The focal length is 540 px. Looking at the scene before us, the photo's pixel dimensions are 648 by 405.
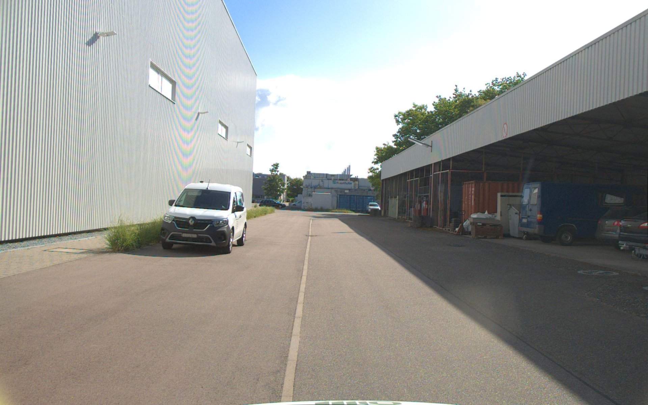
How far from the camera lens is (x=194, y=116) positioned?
3096cm

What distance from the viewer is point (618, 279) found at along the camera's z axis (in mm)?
11008

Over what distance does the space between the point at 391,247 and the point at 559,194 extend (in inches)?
280

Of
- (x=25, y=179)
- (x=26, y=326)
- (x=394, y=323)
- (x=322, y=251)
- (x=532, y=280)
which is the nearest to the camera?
(x=26, y=326)

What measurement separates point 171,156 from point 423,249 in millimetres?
14126

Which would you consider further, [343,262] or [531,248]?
[531,248]

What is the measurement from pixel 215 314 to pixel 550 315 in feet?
14.8

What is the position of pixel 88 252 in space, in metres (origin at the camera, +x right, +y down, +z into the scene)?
(-5.55, 1.18, 12.57)

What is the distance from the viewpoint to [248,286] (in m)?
9.60

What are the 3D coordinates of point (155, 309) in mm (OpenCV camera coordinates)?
(-2320, 1395, 7252)

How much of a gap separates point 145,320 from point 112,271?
3947mm

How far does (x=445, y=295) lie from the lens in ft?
29.7

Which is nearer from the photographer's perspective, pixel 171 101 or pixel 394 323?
pixel 394 323

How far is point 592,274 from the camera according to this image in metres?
11.8

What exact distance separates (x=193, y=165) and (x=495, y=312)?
2554cm

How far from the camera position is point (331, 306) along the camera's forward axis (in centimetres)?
807

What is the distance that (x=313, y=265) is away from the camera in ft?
43.2

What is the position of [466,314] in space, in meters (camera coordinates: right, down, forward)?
(1.85, 1.48, 7.36)

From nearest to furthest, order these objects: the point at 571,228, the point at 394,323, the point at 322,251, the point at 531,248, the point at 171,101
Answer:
the point at 394,323 → the point at 322,251 → the point at 531,248 → the point at 571,228 → the point at 171,101

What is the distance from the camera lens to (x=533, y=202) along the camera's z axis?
72.9 feet

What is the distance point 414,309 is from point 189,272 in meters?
4.86

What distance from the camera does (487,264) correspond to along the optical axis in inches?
528
